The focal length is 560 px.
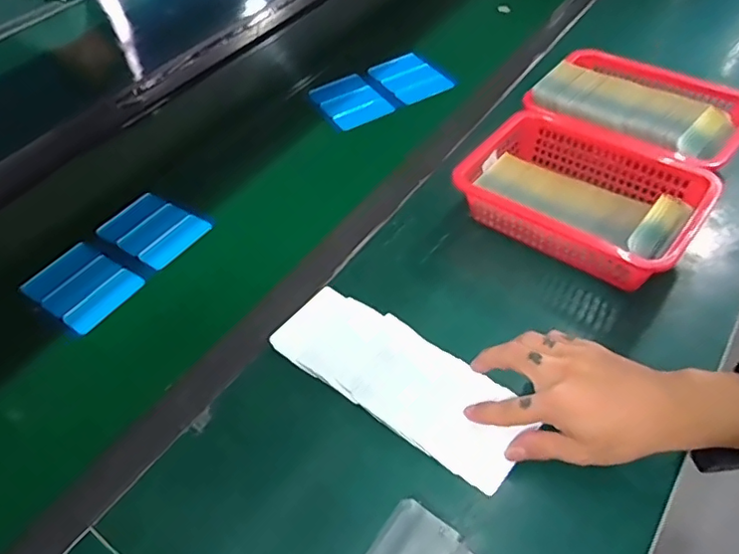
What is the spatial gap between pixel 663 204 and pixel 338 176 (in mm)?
468

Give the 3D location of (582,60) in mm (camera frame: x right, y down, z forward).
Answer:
(275, -281, 722)

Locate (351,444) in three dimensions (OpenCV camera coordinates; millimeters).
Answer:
(-15, 136, 456)

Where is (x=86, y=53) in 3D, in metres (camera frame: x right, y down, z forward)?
(-0.955, -0.756, 1.889)

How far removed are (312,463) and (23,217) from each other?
131.6 centimetres

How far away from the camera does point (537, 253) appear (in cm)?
57.0

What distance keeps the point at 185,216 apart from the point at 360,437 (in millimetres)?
354

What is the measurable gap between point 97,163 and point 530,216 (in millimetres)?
1352

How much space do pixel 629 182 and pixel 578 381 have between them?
308 mm

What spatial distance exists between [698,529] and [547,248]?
778 mm

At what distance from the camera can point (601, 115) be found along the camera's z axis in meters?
0.602

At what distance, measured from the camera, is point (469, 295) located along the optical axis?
554 mm

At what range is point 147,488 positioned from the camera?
450 millimetres

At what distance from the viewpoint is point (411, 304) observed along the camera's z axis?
1.751 ft

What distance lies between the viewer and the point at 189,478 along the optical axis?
1.479 ft

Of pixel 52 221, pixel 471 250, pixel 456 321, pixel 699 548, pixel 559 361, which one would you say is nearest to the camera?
pixel 559 361

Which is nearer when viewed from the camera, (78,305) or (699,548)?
(78,305)

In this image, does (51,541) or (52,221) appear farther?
(52,221)

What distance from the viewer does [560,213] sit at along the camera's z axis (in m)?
0.559

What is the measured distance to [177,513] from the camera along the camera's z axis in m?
0.434

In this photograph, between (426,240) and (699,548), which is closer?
(426,240)

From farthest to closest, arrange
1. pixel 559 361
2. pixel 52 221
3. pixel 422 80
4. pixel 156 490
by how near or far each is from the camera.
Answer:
pixel 52 221
pixel 422 80
pixel 156 490
pixel 559 361

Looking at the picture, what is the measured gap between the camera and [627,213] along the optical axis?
1.847ft
